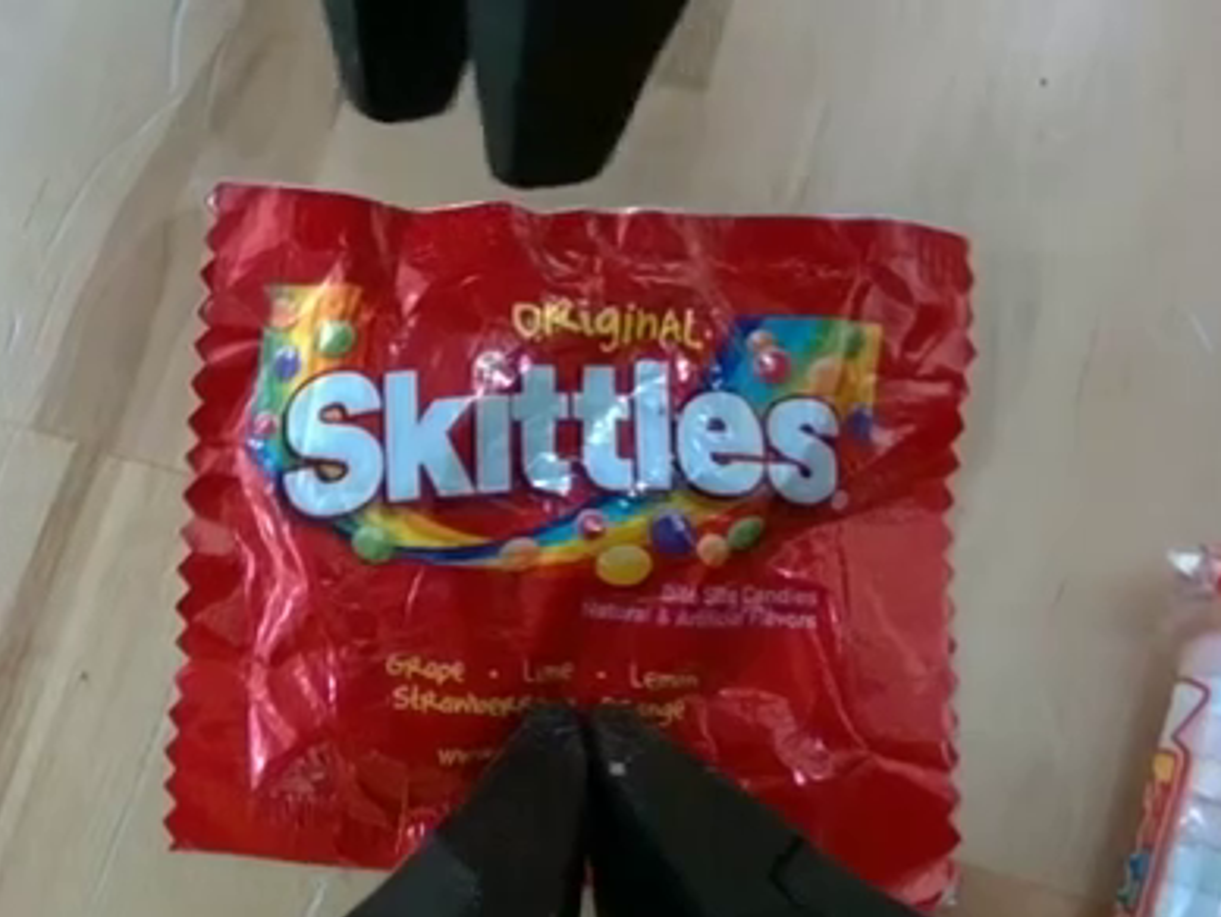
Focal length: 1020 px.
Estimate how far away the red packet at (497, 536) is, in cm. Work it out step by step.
True size ≈ 7.0 cm
Edges: (191, 517), (946, 564)
Size in pixels = √((946 − 191)² + (564 − 517)²) = 756 px
Distance from the camera = focal length × true size ÷ size in pixels = 1020 × 7.0 ÷ 756 = 9.4 cm
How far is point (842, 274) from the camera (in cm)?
9.4
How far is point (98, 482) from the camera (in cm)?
10.5
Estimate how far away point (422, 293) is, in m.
0.096
